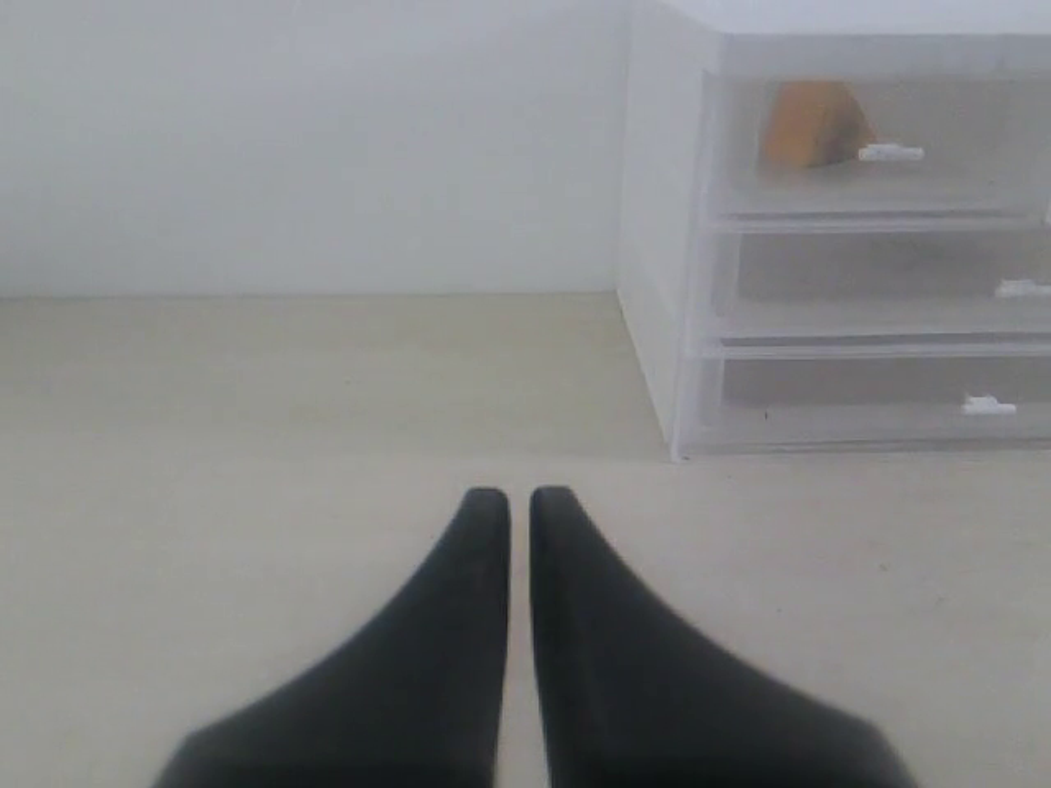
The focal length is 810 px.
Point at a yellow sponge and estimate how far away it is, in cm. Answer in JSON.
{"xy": [810, 123], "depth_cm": 40.5}
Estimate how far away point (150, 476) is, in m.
0.48
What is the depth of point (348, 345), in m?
0.63
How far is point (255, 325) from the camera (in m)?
0.66
